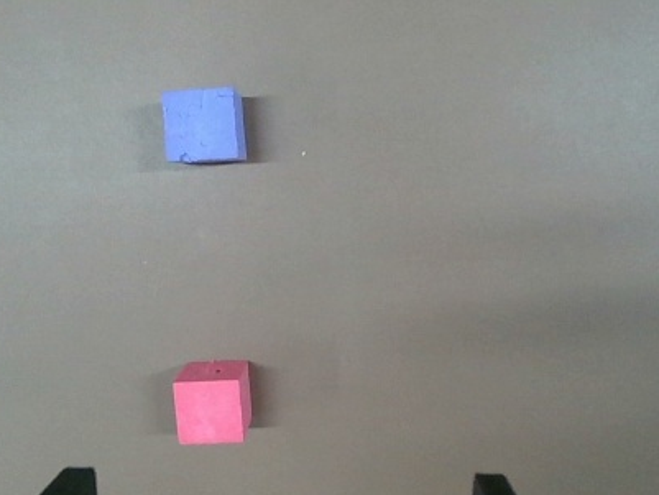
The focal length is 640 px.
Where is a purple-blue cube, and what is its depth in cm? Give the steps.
Position in the image: (201, 117)
Endpoints: (165, 129), (242, 123)
Size in the image = √((242 − 165)² + (129 − 123)²) = 77 px
Actual size ≈ 6.5 cm
Distance from the camera = focal length × actual size ÷ size in the image = 640 × 6.5 ÷ 77 = 54.0 cm
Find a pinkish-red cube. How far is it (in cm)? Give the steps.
Position in the image: (212, 388)
Endpoints: (212, 362), (212, 443)
Size in the image = 443 − 362 = 81 px
Actual size ≈ 7.5 cm
Distance from the camera = focal length × actual size ÷ size in the image = 640 × 7.5 ÷ 81 = 59.3 cm
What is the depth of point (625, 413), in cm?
63.1
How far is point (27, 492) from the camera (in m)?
0.646
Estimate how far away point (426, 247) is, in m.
0.609
